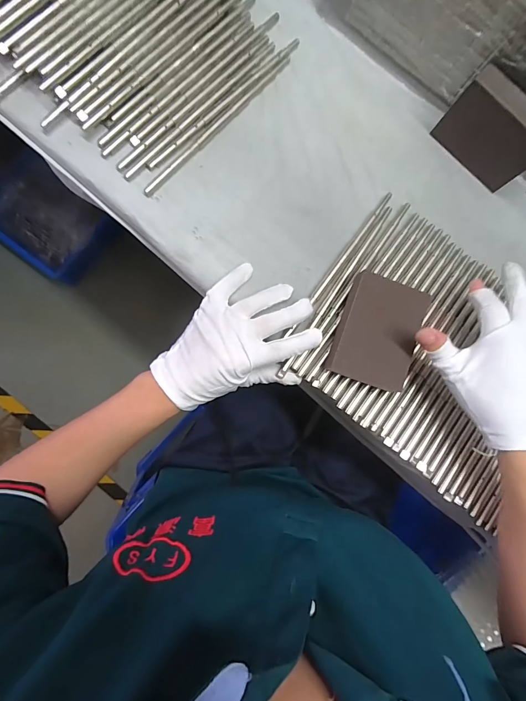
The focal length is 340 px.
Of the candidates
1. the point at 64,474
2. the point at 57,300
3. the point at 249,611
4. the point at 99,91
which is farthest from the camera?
the point at 57,300

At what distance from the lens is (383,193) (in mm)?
355

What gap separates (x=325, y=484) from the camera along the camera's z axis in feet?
1.537

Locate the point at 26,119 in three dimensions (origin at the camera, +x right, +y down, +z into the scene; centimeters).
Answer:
(-22.7, -22.2, 32.2)

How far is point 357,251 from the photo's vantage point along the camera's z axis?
0.342m

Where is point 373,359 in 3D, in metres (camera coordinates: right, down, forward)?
(0.104, 0.008, 0.314)

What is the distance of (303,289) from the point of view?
1.102 feet

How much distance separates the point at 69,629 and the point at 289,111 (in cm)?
45.2

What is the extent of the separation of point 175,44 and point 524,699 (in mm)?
602

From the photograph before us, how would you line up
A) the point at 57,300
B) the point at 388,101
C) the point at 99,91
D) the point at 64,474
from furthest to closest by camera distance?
the point at 57,300 > the point at 388,101 > the point at 99,91 > the point at 64,474

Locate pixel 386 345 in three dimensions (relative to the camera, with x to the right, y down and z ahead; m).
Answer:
(0.115, -0.005, 0.311)

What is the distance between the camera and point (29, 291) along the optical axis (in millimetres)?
967

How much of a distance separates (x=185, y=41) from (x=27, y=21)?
142 mm

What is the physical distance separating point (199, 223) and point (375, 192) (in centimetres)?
18.9

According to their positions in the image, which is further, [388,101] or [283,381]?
[388,101]

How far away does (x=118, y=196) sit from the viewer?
1.074ft

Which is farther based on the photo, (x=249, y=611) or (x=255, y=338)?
(x=255, y=338)

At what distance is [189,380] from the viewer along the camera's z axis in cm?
30.8

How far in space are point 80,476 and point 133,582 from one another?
13.3 cm

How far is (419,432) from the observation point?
33.1cm

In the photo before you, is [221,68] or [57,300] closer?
[221,68]

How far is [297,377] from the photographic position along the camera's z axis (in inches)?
12.86

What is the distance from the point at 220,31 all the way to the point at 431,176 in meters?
0.268
